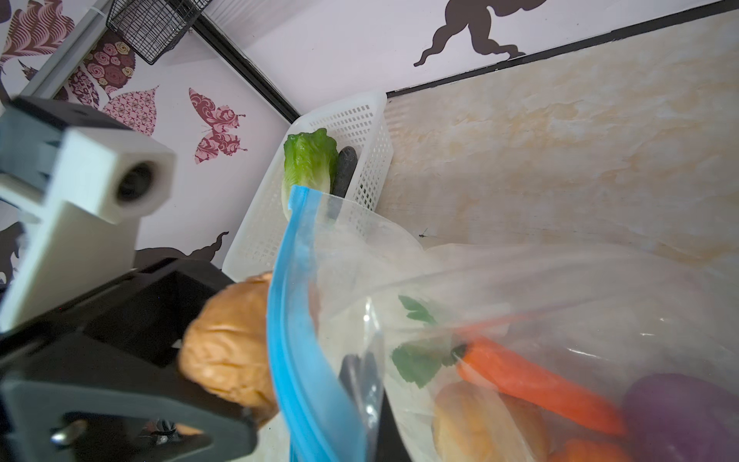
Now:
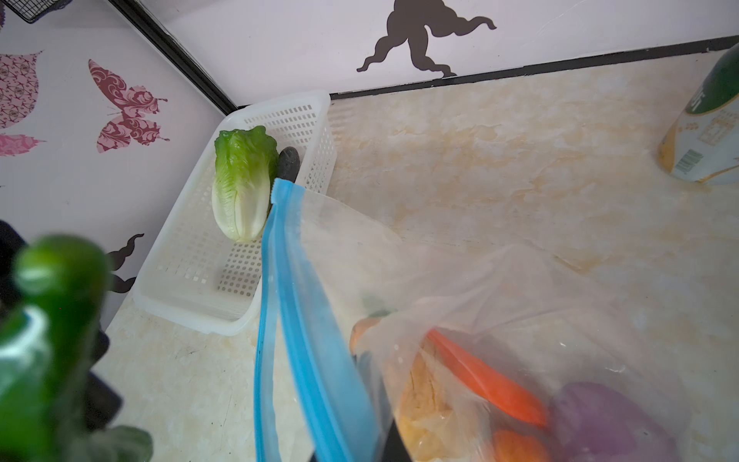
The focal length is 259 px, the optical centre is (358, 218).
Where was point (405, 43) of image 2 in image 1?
[466, 29]
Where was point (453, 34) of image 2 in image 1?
[520, 9]
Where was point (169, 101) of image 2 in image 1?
[246, 116]
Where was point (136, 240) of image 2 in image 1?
[223, 237]
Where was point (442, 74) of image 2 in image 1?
[508, 55]
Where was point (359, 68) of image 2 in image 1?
[416, 63]
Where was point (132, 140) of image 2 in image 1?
[219, 152]
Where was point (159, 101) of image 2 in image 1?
[239, 116]
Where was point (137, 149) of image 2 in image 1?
[223, 159]
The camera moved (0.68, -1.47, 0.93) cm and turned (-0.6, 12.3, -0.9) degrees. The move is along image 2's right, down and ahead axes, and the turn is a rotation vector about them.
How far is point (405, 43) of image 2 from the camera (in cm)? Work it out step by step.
Match in image 1: (466, 29)
Lens distortion: small, but non-square pixels can throw off triangulation
Depth ≈ 46.3 cm
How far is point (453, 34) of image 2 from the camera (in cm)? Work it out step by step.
Match in image 1: (520, 9)
Lens distortion: small, but non-square pixels can throw off triangulation
Depth ≈ 42.5 cm
